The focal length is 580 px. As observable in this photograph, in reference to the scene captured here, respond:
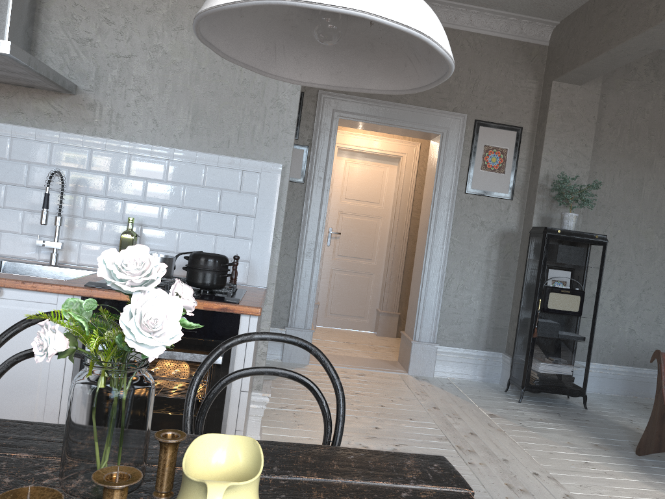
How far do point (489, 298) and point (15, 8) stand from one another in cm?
416

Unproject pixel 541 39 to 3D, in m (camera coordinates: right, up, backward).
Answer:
(1.68, 1.92, -5.26)

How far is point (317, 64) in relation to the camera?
1.01 meters

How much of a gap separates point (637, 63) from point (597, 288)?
2.25 m

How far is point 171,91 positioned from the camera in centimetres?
300

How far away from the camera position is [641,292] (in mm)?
5501

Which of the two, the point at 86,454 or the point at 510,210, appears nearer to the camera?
the point at 86,454

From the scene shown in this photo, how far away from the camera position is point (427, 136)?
5.40 m

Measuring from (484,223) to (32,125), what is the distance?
12.1 ft

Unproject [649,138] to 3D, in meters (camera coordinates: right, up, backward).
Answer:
(2.76, 1.05, -5.45)

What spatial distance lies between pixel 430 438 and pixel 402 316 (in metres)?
3.51

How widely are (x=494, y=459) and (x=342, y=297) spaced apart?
3.96 metres

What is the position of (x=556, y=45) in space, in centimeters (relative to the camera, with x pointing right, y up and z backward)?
(177, 180, -510)

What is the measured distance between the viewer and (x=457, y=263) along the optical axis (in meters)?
5.27

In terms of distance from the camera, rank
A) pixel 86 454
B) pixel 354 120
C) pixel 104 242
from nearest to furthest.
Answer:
1. pixel 86 454
2. pixel 104 242
3. pixel 354 120

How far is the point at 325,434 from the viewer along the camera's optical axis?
1.45 meters

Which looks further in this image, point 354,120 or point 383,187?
point 383,187

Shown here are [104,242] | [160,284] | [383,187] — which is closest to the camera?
[160,284]

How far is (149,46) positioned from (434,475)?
2647 mm

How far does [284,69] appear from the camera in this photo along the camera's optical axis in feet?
3.29

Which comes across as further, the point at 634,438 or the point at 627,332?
the point at 627,332

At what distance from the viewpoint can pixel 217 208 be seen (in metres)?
3.01

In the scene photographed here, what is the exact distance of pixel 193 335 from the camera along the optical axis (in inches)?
91.4
